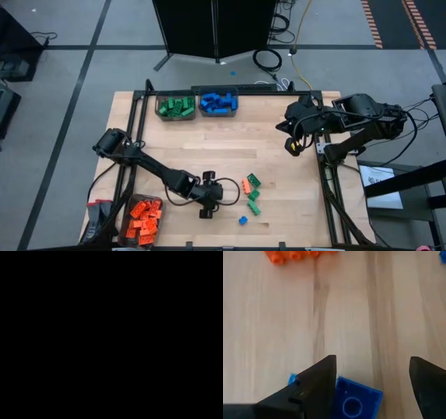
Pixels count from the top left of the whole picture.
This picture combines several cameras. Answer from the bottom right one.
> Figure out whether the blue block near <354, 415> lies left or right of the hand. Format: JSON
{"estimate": "left"}
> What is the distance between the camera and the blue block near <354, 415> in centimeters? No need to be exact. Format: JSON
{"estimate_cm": 12}
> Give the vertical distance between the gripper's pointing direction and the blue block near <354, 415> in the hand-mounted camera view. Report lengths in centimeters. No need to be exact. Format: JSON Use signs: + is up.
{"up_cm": -3}
